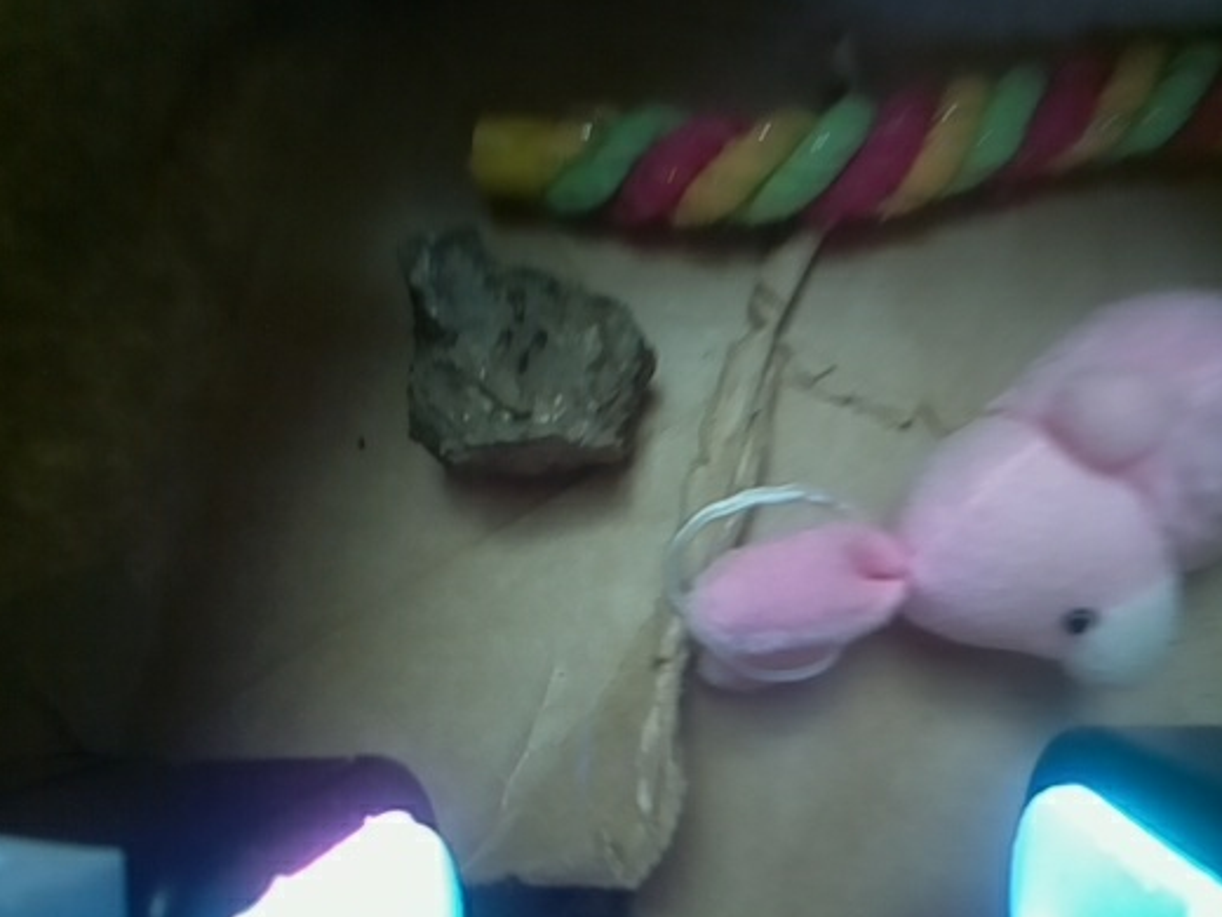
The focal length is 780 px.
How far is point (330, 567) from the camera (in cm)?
12.1
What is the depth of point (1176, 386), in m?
0.093
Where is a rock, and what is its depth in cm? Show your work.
Position in the image: (534, 367)
Endpoints: (414, 353), (647, 347)
Size in pixels = √((647 - 414)² + (353 - 347)²) = 233 px
True size ≈ 3.3 cm
Distance = focal length · true size / size in pixels = 780 · 3.3 / 233 = 11.0 cm
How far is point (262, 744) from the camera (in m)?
0.114
